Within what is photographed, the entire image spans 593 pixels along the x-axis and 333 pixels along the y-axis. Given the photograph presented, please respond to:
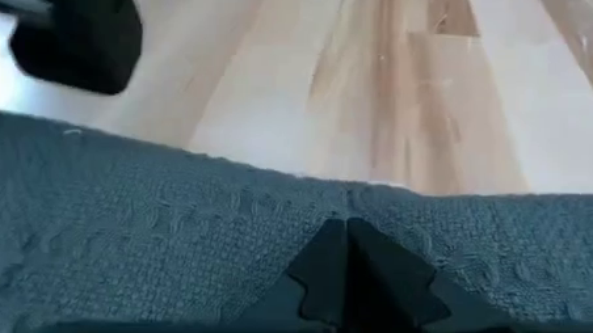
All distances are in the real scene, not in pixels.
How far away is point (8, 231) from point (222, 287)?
6.7 centimetres

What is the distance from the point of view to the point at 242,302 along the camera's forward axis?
10.9 centimetres

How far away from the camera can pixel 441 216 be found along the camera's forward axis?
0.404 ft

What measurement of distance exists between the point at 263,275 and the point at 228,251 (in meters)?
0.012

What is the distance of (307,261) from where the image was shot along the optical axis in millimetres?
78

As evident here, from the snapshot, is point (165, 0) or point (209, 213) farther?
point (165, 0)

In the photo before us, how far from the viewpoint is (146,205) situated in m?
0.129

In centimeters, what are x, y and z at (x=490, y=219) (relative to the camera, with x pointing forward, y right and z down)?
(12.4, 5.8, 1.6)

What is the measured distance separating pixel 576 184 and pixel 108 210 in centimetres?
16.5

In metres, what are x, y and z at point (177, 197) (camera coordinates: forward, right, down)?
(0.130, -0.036, 0.009)

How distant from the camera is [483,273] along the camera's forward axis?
11.2cm

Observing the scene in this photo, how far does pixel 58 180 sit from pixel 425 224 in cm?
11.5

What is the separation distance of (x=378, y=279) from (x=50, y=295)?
0.088m

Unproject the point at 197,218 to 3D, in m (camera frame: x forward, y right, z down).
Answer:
(0.125, -0.029, 0.015)

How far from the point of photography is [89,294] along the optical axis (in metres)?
0.112

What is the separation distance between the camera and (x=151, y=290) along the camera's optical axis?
11.2 centimetres

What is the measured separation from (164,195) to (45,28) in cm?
5.6

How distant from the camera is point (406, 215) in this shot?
12.3 centimetres

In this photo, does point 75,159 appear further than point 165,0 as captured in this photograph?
No

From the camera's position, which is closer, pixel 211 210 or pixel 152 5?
pixel 211 210

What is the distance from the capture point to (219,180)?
13.4cm
